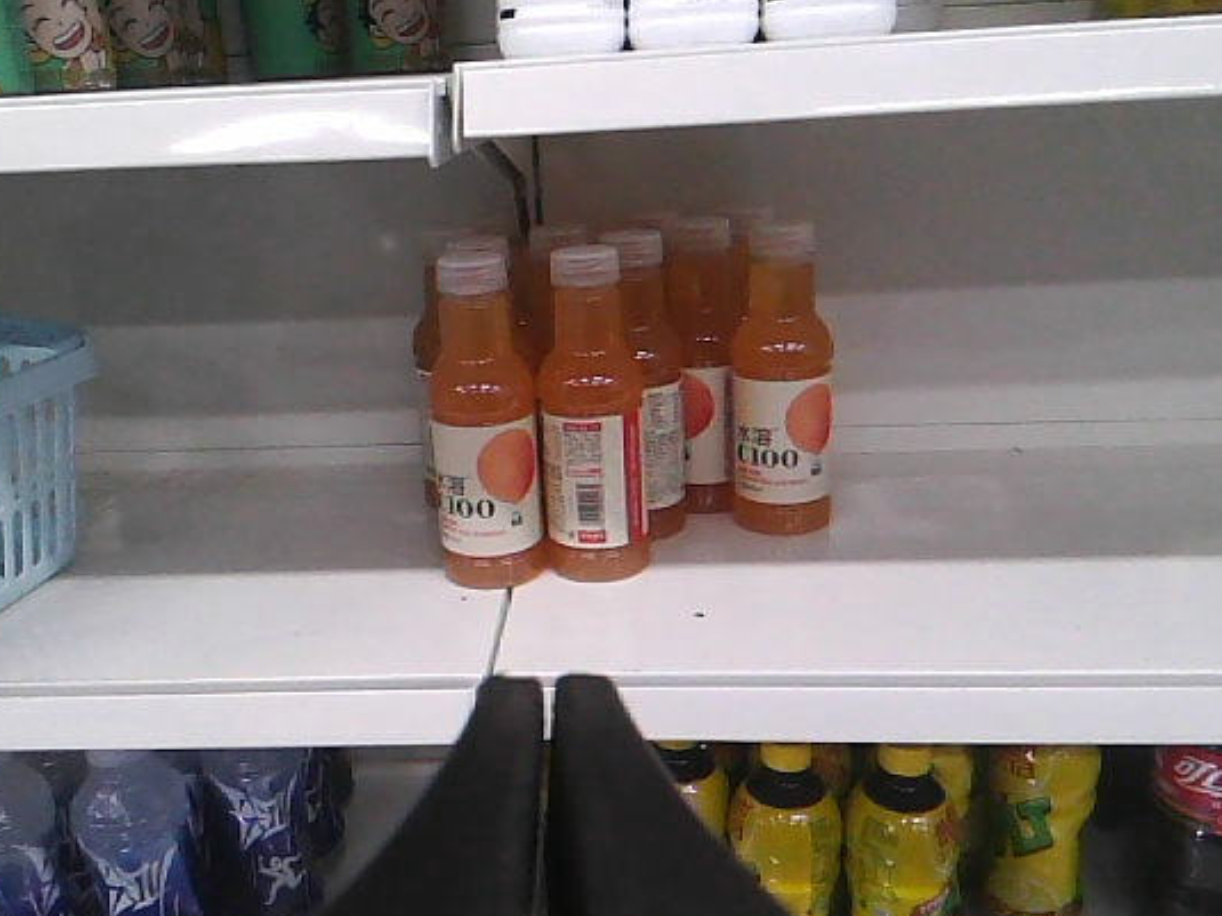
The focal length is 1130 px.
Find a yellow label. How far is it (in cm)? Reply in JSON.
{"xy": [898, 853], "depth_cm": 66.6}
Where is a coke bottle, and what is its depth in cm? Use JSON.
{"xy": [1218, 796], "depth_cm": 71.1}
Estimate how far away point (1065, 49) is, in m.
0.444
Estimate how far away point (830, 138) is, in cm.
80.9
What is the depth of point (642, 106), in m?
0.468
